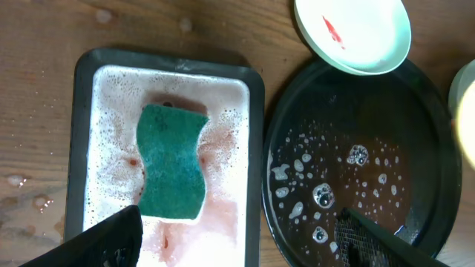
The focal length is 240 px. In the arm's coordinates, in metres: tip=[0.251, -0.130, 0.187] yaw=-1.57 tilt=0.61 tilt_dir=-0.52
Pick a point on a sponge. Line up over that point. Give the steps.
Sponge: pixel (172, 162)
Going straight down, the gripper lands at: (185, 174)
Error right in the image ~ -0.014 m
Error up in the image ~ 0.012 m
Image right, in the arm's axes = (cos(yaw), sin(yaw)) = (cos(-1.57), sin(-1.57)) = (0.001, -1.000)
Image up, in the arm's axes = (-sin(yaw), cos(yaw)) = (1.000, 0.001)
Move = error right * image right + error up * image up = -0.014 * (0.001, -1.000) + 0.012 * (1.000, 0.001) = (0.012, 0.014) m
Target = tip + move = (0.251, -0.130) + (0.012, 0.014) = (0.263, -0.116) m
Length of the move = sqrt(0.012**2 + 0.014**2) = 0.018 m
Lined up to begin with (within 0.02 m)? 0.018 < 0.02, so yes
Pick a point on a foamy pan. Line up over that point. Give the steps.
Foamy pan: pixel (82, 149)
Going straight down, the gripper lands at: (185, 174)
Error right in the image ~ -0.102 m
Error up in the image ~ 0.025 m
Image right, in the arm's axes = (cos(yaw), sin(yaw)) = (cos(-1.57), sin(-1.57)) = (0.001, -1.000)
Image up, in the arm's axes = (-sin(yaw), cos(yaw)) = (1.000, 0.001)
Move = error right * image right + error up * image up = -0.102 * (0.001, -1.000) + 0.025 * (1.000, 0.001) = (0.025, 0.102) m
Target = tip + move = (0.251, -0.130) + (0.025, 0.102) = (0.276, -0.028) m
Length of the move = sqrt(0.025**2 + 0.102**2) = 0.105 m
Lined up to begin with (within 0.02 m)? 0.105 >= 0.02, so no
